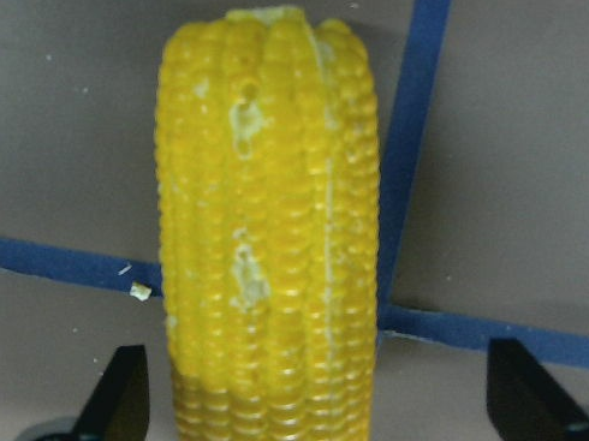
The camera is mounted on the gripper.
1. What offset, measured in the gripper's frame, separates the fingertips from the corn, in mm? Number only. Use signs: + is right and up and forward.
-13, +46, -43
